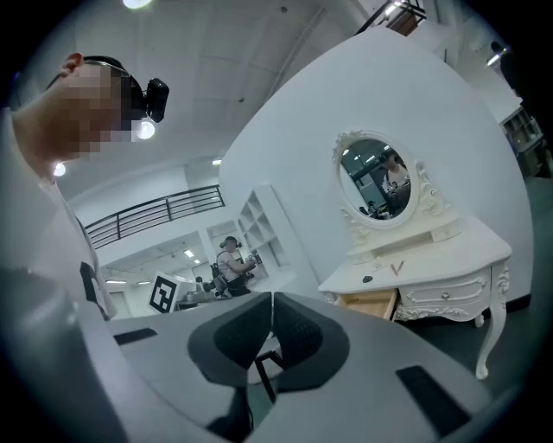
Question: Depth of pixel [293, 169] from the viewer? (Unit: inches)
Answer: About 50.2 in from the camera.

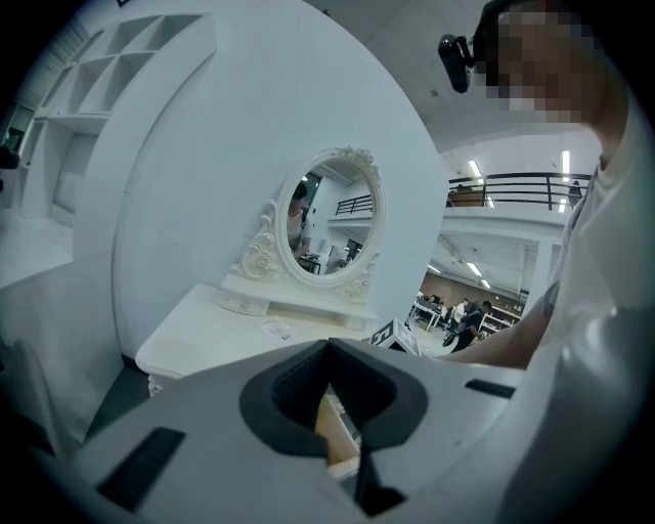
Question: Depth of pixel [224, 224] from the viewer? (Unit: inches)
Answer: About 22.2 in from the camera.

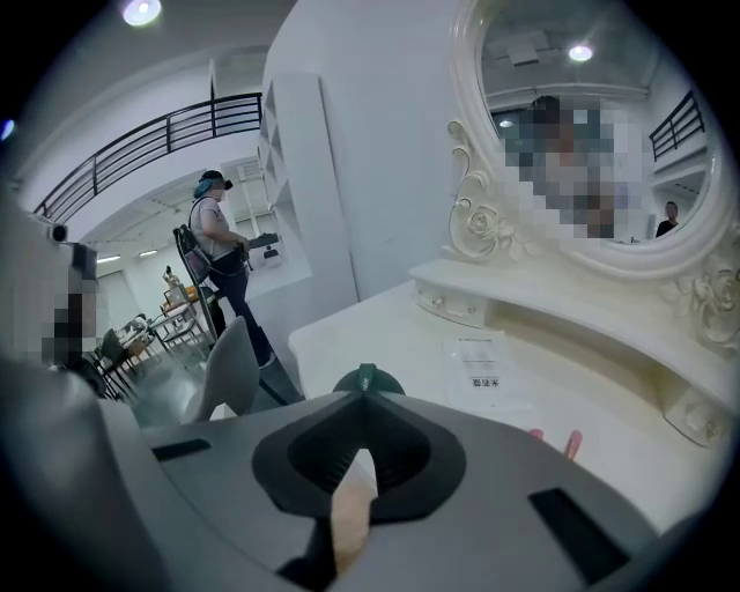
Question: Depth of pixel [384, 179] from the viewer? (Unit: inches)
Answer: About 22.1 in from the camera.

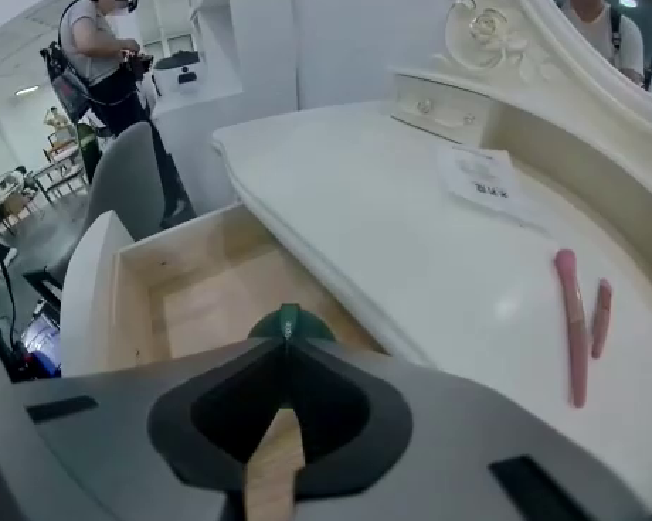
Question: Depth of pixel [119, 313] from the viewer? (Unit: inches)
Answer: About 5.9 in from the camera.

